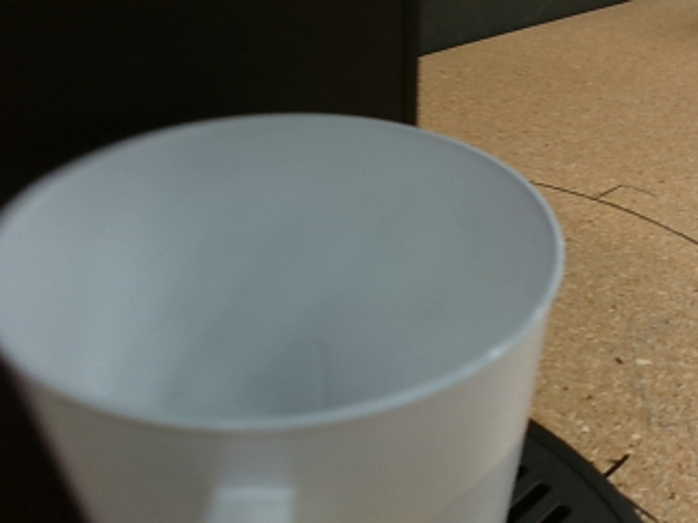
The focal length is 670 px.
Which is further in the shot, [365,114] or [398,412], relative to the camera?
[365,114]

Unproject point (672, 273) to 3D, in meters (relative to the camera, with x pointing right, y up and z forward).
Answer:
(0.129, -0.005, 0.276)

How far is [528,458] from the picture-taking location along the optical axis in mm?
160

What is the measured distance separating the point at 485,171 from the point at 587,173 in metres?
0.270

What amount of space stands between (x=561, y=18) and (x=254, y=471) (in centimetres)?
64.9

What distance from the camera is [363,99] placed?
0.145 m

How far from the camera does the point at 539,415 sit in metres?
0.212

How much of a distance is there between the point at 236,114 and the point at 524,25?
1.756ft

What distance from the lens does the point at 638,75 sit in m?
0.491

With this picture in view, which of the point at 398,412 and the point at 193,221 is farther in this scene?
the point at 193,221

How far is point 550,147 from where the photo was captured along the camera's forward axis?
1.259 ft

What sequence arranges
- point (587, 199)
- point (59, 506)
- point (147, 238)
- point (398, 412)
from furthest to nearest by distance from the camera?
1. point (587, 199)
2. point (59, 506)
3. point (147, 238)
4. point (398, 412)

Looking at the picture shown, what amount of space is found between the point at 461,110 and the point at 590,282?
0.196m

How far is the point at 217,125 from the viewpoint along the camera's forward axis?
114 millimetres

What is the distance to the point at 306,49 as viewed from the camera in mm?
130

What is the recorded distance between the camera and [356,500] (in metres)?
0.072

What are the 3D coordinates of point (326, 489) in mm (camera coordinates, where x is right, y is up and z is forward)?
(-3, -24, 70)

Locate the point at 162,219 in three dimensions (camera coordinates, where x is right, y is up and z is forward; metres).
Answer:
(-0.034, 0.007, 0.114)

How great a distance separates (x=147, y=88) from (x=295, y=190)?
0.099 feet

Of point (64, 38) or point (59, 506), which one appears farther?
point (59, 506)

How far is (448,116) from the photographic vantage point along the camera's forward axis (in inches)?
16.71

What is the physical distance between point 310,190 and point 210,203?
18mm

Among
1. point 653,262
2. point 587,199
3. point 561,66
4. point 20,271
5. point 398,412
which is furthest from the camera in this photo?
point 561,66
